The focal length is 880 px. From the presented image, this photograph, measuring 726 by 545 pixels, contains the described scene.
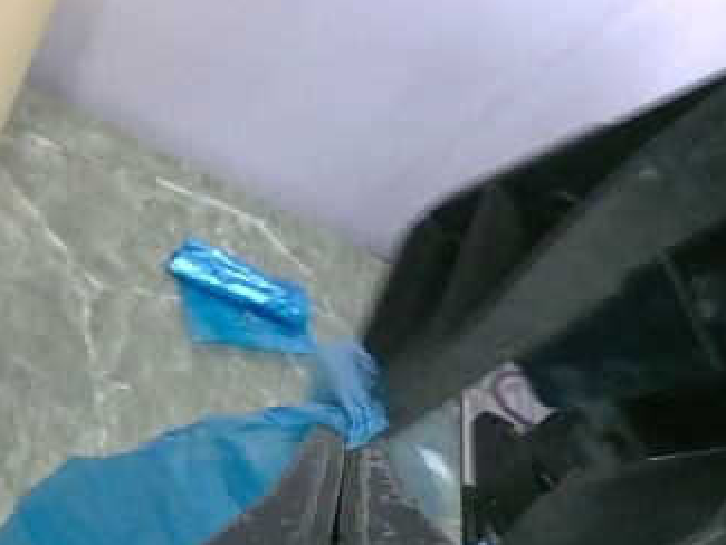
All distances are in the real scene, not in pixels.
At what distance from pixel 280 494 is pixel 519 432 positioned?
67.8 cm

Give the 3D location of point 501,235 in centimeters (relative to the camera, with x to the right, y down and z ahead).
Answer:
(2.9, -0.8, 18.5)

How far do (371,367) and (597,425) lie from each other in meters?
0.067

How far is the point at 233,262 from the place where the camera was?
2.328 ft

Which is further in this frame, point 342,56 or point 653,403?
point 342,56

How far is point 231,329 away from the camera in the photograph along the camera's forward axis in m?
0.681

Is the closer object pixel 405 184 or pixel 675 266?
pixel 675 266

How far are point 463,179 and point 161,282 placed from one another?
0.312 metres

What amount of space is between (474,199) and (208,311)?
508mm

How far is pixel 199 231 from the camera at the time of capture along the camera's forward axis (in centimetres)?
74.3

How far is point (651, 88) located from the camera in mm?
768

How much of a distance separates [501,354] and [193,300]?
21.60 inches

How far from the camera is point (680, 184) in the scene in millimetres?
149

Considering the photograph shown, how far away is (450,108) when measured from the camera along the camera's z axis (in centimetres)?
79.1

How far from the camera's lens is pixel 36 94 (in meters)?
0.748

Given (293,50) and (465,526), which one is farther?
(293,50)

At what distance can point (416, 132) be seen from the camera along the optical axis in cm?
80.7

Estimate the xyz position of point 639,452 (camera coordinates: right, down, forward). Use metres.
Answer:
(0.063, 0.041, 0.196)

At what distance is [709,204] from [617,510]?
0.069 metres

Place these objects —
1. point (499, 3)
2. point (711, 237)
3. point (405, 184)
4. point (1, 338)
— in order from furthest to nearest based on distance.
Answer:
point (405, 184), point (499, 3), point (1, 338), point (711, 237)

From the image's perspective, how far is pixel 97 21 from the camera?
0.754 metres

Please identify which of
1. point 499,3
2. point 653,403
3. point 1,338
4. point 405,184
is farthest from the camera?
point 405,184

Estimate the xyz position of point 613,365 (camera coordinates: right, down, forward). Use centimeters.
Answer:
(5.7, 2.1, 19.8)
